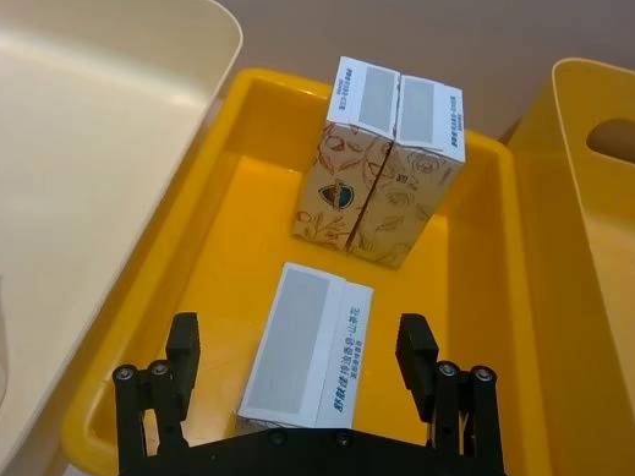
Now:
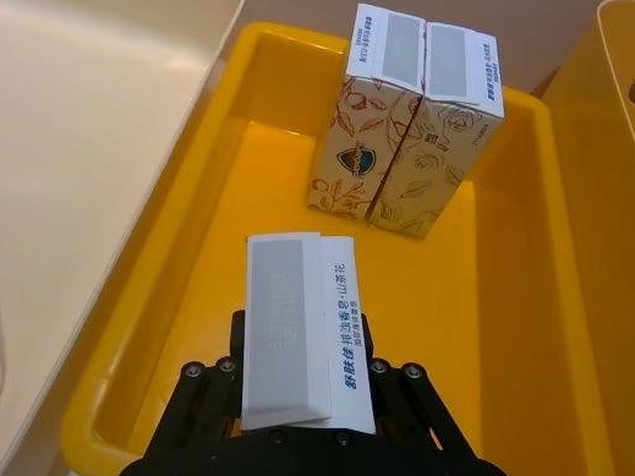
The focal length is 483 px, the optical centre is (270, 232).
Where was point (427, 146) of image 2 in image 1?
[399, 185]
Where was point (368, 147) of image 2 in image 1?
[347, 184]
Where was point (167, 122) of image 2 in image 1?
[165, 154]
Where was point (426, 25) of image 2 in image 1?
[400, 77]
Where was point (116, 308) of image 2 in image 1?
[115, 321]
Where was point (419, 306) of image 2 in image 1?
[392, 331]
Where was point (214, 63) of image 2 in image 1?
[212, 101]
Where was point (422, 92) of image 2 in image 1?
[393, 138]
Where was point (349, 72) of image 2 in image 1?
[329, 118]
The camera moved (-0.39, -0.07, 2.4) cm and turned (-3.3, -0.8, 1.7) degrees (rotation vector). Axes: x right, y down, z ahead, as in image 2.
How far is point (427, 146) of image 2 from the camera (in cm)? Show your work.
In image 1: (399, 185)
Lens distortion: small
Without the rotation = (399, 185) rotated by (3.3, 0.8, -1.7) degrees = (405, 153)
Parallax in x = 405 - 427 = -22 px
Pixels from centre = 405 - 270 = 135 px
Depth = (focal length * move right - pixels from centre * move ahead) / parallax = (483 * (-0.39) - 135 * 2.4) / (-22) = (-188.37 - 324) / (-22) = -512.37 / (-22) = 23.3 cm
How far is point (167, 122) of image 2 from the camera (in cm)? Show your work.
In image 1: (165, 154)
Lens distortion: small
Without the rotation = (165, 154) rotated by (3.3, 0.8, -1.7) degrees = (168, 129)
Parallax in y = 129 - 122 = 7 px, too small to triangulate
Depth by eye ~ 31.4 cm
